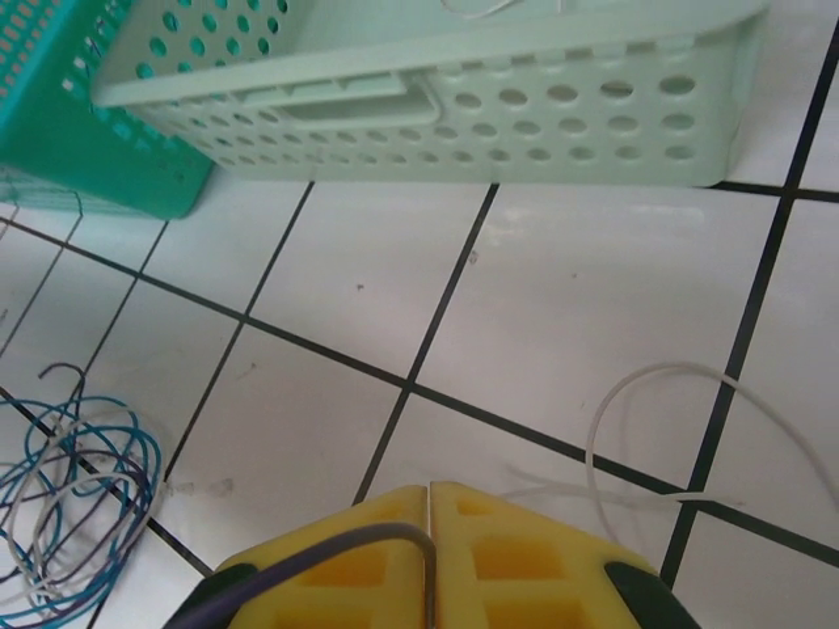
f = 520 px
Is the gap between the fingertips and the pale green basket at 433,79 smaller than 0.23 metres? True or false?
true
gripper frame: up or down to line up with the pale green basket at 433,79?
up
